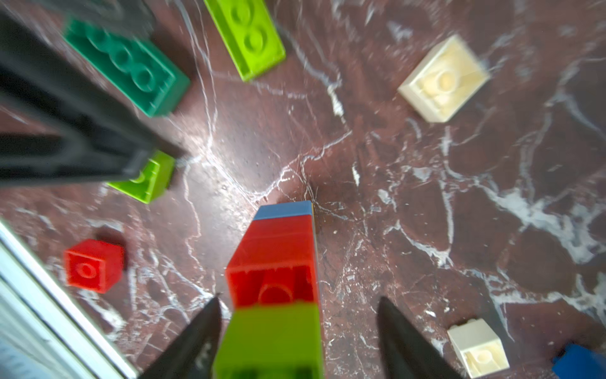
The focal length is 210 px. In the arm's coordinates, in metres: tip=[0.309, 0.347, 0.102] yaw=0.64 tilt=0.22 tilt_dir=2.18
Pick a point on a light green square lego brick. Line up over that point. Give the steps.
Light green square lego brick: pixel (146, 187)
Where the gripper would land: (298, 224)
Error right in the image: about -0.112 m
Error up in the image: about 0.032 m
Image right, in the arm's axes = (cos(yaw), sin(yaw)) = (cos(0.64), sin(0.64)) = (0.802, 0.597)
Image up, in the arm's axes = (-sin(yaw), cos(yaw)) = (-0.597, 0.802)
Move = error right * image right + error up * image up = -0.112 * (0.802, 0.597) + 0.032 * (-0.597, 0.802) = (-0.109, -0.041) m
Target = tip + move = (0.309, 0.347) + (-0.109, -0.041) = (0.200, 0.306) m
Distance to move = sqrt((-0.109)^2 + (-0.041)^2) = 0.116 m
Lined up already (within 0.02 m)? 0.116 >= 0.02, so no
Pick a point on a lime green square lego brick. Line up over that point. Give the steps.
Lime green square lego brick: pixel (243, 20)
Where the gripper would land: (298, 224)
Error right in the image: about -0.037 m
Error up in the image: about 0.135 m
Image right, in the arm's axes = (cos(yaw), sin(yaw)) = (cos(0.64), sin(0.64)) = (0.802, 0.597)
Image up, in the arm's axes = (-sin(yaw), cos(yaw)) = (-0.597, 0.802)
Move = error right * image right + error up * image up = -0.037 * (0.802, 0.597) + 0.135 * (-0.597, 0.802) = (-0.110, 0.086) m
Target = tip + move = (0.309, 0.347) + (-0.110, 0.086) = (0.199, 0.433) m
Distance to move = sqrt((-0.110)^2 + 0.086^2) = 0.140 m
Lined up already (within 0.02 m)? 0.140 >= 0.02, so no
